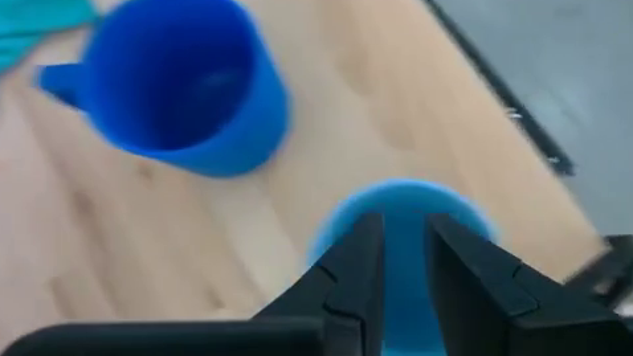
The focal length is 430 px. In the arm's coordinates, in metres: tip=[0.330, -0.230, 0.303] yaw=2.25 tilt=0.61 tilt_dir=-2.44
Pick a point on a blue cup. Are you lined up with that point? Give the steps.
Blue cup: pixel (172, 84)
Where the gripper would land if it went straight down: (393, 249)
Gap right in the picture ~ -0.132 m
Gap up in the picture ~ 0.094 m
Picture right, in the arm's axes = (cos(yaw), sin(yaw)) = (cos(2.25), sin(2.25)) = (-0.628, 0.778)
Picture up, in the arm's axes = (-sin(yaw), cos(yaw)) = (-0.778, -0.628)
Move = gap right * picture right + gap up * picture up = -0.132 * (-0.628, 0.778) + 0.094 * (-0.778, -0.628) = (0.010, -0.162) m
Target = tip + move = (0.330, -0.230) + (0.010, -0.162) = (0.340, -0.392) m
Distance to move = sqrt(0.010**2 + (-0.162)**2) = 0.162 m
Lined up (within 0.02 m)? 0.162 >= 0.02, so no
